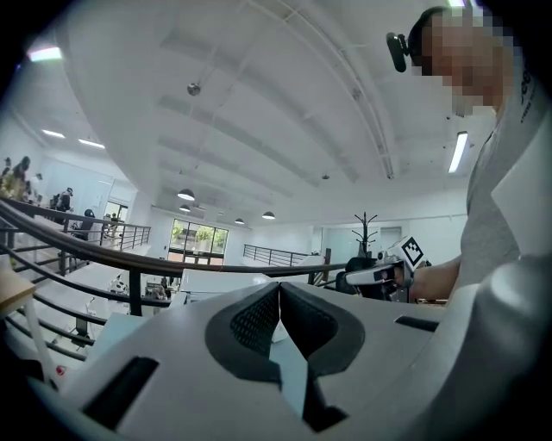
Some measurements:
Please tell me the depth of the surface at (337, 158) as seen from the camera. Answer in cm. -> about 307 cm
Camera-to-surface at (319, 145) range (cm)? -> about 263 cm
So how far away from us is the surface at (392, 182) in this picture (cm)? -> about 310 cm
